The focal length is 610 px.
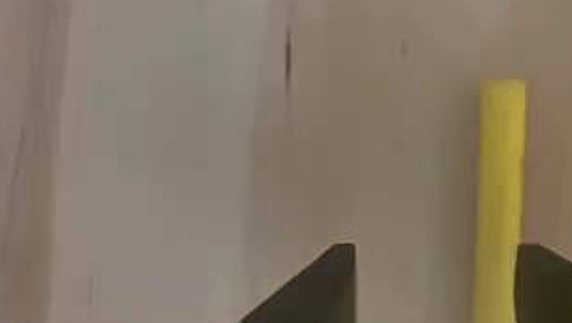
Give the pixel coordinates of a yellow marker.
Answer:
(501,276)

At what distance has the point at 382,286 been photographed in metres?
0.138

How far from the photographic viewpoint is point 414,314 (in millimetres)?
138

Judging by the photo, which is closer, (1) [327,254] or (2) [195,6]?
(1) [327,254]

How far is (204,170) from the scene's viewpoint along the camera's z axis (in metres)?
0.138

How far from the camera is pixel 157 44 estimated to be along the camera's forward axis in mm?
134

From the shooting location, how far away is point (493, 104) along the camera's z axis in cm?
12.6

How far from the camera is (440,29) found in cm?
12.6

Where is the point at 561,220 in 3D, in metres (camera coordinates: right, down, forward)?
(0.062, 0.013, 0.130)

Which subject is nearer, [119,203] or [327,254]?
[327,254]

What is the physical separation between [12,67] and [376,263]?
8.9 cm

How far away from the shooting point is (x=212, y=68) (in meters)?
0.134

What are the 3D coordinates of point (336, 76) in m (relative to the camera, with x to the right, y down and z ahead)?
(0.011, -0.018, 0.131)

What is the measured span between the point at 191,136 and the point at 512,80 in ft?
0.232

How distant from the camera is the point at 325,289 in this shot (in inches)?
3.27

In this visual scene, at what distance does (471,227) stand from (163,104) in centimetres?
7.3

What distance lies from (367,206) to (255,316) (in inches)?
2.50

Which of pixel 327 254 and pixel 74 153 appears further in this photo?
pixel 74 153
